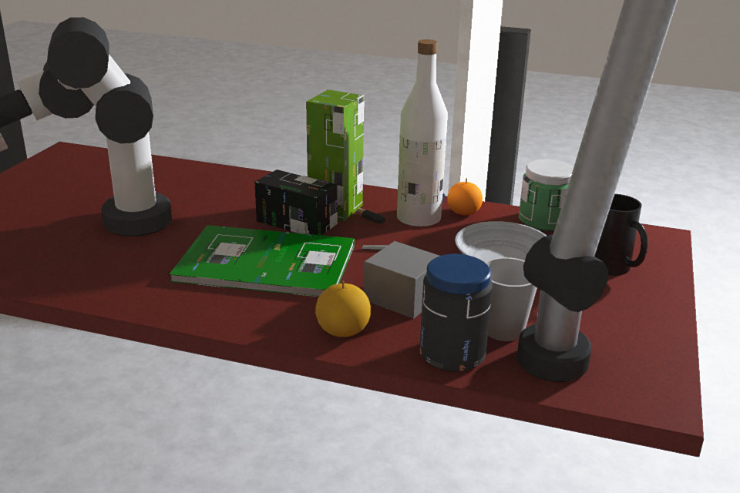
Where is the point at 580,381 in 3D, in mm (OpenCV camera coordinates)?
(260, 167, 1036)

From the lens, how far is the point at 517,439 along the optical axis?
232.2 cm

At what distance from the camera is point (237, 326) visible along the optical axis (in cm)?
113.0

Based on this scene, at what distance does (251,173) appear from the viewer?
1600 mm

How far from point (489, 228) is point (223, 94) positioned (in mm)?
3933

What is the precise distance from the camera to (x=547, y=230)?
4.601ft

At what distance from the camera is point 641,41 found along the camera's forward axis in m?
0.884

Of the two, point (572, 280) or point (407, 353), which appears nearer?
point (572, 280)

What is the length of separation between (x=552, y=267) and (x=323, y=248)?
43.3 centimetres

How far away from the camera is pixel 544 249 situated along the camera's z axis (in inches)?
39.47

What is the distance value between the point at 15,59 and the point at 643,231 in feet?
17.536

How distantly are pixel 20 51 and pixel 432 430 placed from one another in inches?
185.50

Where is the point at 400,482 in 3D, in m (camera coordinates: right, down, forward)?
(0.078, 0.608, 2.165)

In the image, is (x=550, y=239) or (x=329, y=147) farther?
(x=329, y=147)

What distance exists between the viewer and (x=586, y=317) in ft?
3.828

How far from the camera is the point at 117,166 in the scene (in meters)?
1.326

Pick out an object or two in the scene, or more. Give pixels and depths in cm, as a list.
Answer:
- box [397, 278]: 114.4 cm
- plug [371, 216]: 142.1 cm

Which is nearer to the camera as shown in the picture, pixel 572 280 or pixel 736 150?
pixel 572 280
